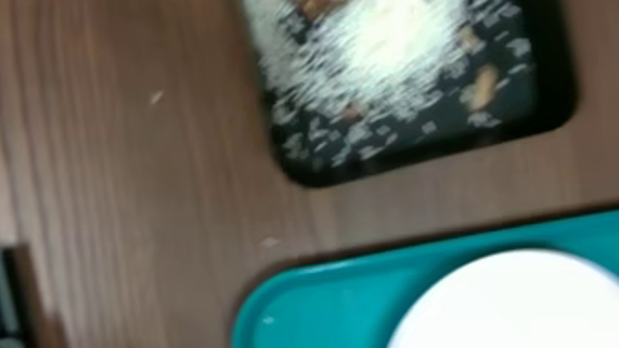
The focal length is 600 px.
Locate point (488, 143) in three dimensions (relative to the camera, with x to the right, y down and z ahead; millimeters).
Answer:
(115, -20, 387)

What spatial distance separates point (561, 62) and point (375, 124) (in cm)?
12.1

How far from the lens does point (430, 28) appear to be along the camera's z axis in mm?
384

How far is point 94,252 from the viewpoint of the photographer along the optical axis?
1.235 ft

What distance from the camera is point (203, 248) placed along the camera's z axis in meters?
0.381

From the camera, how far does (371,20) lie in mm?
382

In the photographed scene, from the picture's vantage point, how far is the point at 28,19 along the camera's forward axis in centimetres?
37.3

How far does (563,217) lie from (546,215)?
0.037 feet

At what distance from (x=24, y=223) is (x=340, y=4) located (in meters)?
0.242

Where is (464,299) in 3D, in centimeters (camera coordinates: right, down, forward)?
(10.0, 8.2, 38.1)

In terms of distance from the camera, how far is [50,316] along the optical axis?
375 millimetres

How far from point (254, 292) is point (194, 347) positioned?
0.192ft

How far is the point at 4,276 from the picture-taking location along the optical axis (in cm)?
35.5

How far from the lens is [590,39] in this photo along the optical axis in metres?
0.395

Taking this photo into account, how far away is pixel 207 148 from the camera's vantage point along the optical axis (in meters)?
0.380

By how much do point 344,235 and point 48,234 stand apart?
19.0 centimetres

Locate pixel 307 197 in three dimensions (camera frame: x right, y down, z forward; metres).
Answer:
(-0.001, 0.016, 0.385)

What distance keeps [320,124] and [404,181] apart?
0.216ft
